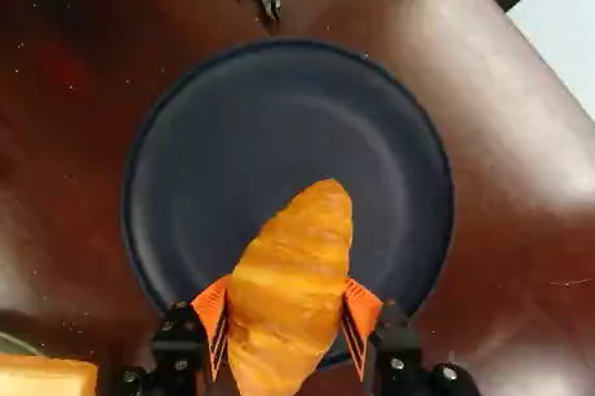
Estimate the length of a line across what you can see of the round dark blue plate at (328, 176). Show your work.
Actual size ≈ 24.9 cm
Opposite edges: (124, 176), (449, 176)
Size in the image = 449 - 124 = 325 px
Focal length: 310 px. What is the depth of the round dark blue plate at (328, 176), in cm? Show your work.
Distance from the camera = focal length * actual size / size in the image = 310 * 24.9 / 325 = 23.8 cm
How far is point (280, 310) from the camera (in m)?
0.153
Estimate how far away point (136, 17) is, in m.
0.237
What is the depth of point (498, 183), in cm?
25.1
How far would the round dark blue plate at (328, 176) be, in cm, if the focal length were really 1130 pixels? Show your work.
Distance from the camera = focal length * actual size / size in the image = 1130 * 24.9 / 325 = 86.6 cm
